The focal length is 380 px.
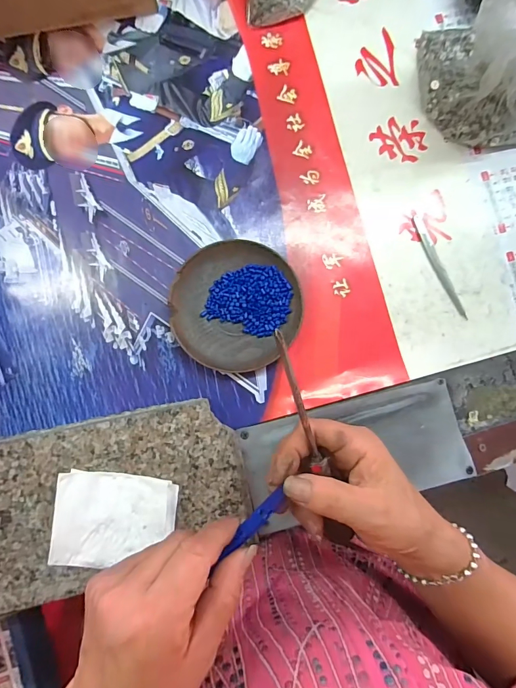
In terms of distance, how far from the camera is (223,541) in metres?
0.221

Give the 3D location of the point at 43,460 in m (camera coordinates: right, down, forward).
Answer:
(-0.177, 0.096, 0.310)

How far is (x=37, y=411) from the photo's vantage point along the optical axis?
1.100ft

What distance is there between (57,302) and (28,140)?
15.4 cm

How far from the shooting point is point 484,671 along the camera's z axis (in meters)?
0.300

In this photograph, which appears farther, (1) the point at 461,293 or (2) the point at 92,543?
(1) the point at 461,293

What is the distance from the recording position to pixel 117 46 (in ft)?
1.160

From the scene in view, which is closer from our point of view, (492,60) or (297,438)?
(297,438)

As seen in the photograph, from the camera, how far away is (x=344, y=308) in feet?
1.157

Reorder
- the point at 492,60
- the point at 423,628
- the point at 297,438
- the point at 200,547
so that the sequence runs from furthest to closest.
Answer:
the point at 423,628
the point at 492,60
the point at 297,438
the point at 200,547

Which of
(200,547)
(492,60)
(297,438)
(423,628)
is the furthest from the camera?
(423,628)

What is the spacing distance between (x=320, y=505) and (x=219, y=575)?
0.230ft

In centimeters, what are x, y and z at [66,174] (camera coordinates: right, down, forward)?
(-17.8, -15.7, 34.9)

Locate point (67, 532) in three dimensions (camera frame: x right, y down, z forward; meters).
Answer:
(-0.153, 0.152, 0.303)

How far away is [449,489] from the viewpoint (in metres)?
1.113

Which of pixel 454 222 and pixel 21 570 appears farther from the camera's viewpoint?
pixel 454 222

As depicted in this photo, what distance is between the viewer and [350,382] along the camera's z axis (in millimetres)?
344

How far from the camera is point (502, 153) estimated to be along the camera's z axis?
1.192 ft

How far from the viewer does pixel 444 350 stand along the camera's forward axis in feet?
1.156

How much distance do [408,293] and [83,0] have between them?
39.2 cm

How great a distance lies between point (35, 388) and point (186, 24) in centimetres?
37.0

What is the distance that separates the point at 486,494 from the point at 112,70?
1.266m

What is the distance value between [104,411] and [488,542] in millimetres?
1207
